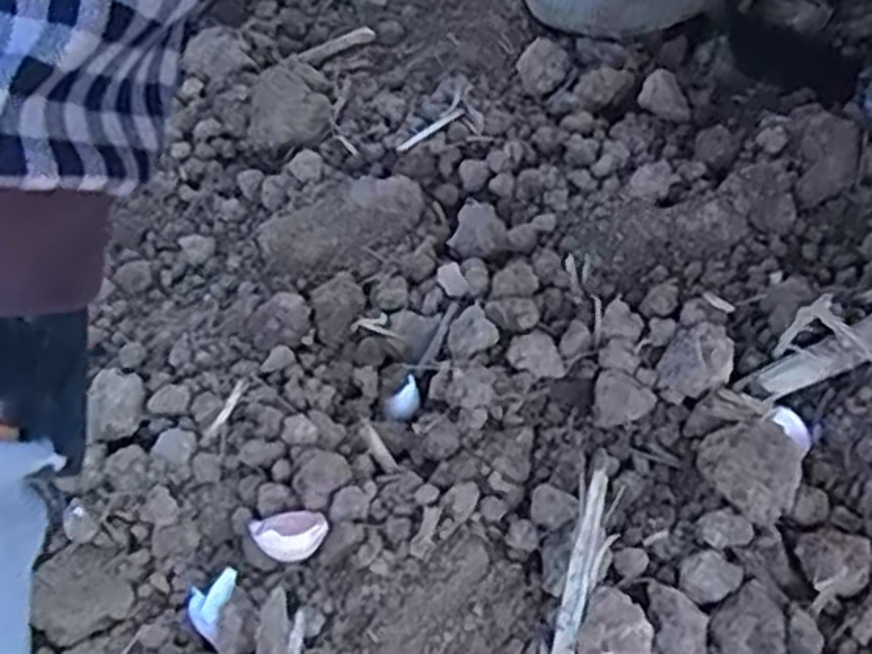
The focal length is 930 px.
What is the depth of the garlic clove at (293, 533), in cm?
36.8
